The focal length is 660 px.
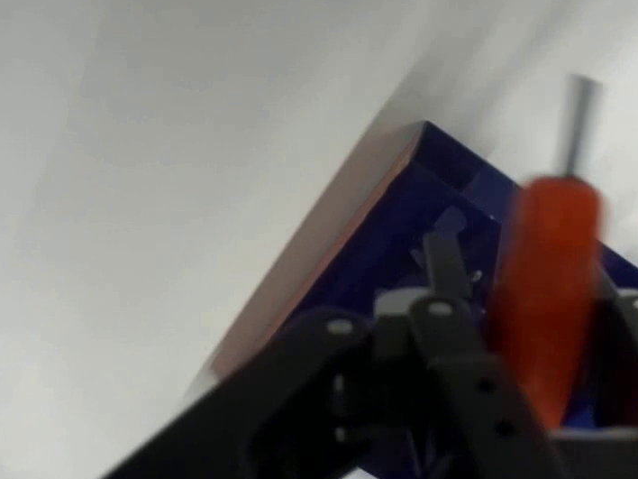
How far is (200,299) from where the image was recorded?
371mm

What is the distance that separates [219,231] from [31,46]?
4.63 inches

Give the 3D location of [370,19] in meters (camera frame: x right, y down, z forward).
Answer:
(0.023, -0.096, 0.286)

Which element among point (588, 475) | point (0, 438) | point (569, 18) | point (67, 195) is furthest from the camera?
point (0, 438)

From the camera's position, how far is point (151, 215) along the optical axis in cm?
35.0

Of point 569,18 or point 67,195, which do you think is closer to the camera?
point 569,18

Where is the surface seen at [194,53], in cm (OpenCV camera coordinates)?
(-5.5, -8.3, 30.5)

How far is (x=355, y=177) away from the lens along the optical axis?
0.327m

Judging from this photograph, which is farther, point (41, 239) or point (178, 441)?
point (41, 239)

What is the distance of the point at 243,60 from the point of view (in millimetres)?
303

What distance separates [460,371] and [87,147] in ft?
0.926

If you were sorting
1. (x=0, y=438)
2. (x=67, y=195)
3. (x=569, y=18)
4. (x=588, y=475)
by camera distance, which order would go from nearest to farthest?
1. (x=588, y=475)
2. (x=569, y=18)
3. (x=67, y=195)
4. (x=0, y=438)

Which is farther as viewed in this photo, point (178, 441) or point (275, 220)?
point (275, 220)

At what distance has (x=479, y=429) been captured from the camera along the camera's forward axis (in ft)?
0.276

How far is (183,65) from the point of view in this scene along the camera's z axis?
309mm

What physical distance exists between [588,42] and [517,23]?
1.26 inches

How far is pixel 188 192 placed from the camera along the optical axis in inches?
13.36

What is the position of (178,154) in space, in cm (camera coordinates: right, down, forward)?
(-6.6, -4.1, 33.0)

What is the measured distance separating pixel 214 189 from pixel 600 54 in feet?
0.628

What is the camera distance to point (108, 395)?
0.420 m

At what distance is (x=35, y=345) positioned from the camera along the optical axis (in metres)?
0.409

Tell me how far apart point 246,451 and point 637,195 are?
275mm

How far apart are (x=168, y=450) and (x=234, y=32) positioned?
238mm
